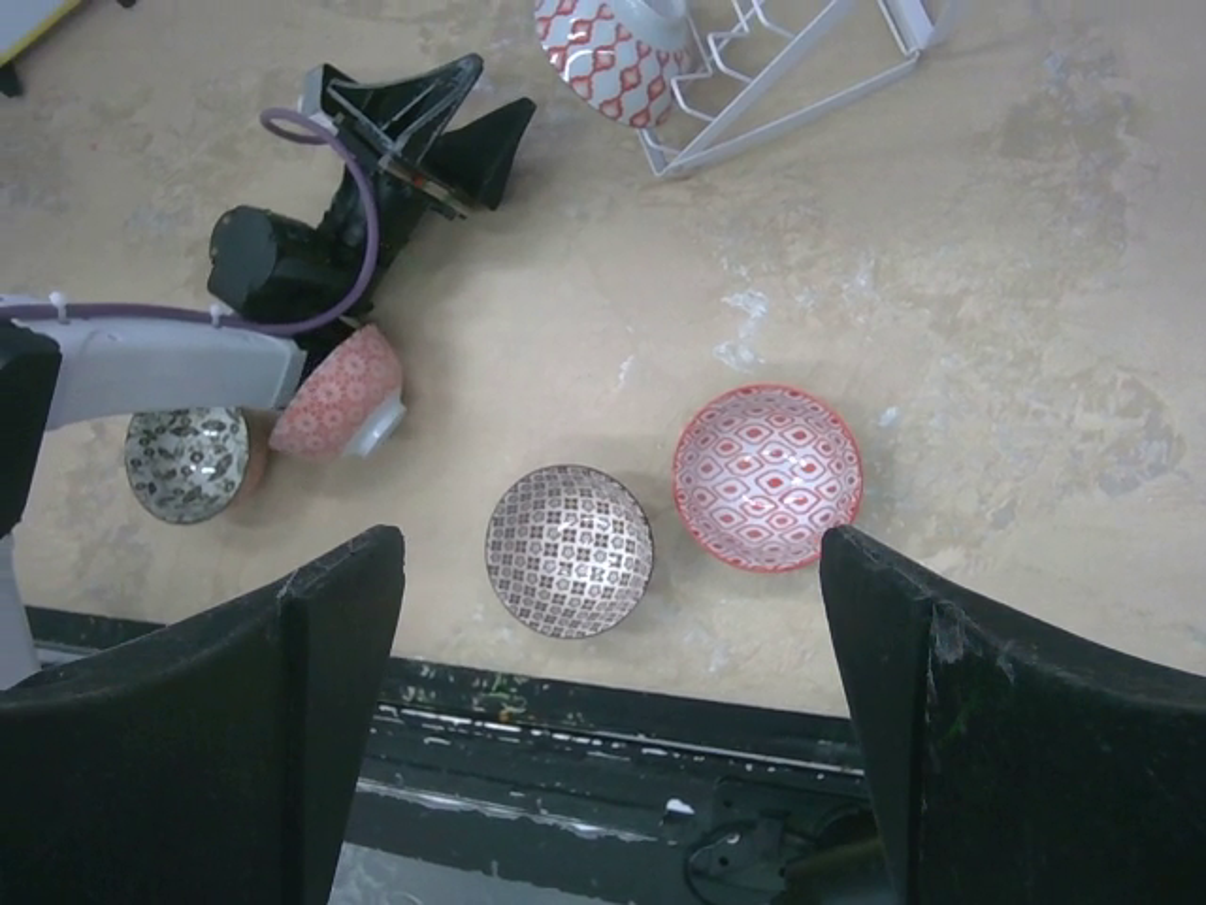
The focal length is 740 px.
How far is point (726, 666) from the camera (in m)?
0.520
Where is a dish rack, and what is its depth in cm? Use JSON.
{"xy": [918, 38], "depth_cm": 50.0}
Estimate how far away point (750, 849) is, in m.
0.500
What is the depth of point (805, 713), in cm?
50.7
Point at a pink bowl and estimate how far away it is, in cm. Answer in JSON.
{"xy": [767, 466], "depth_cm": 50.9}
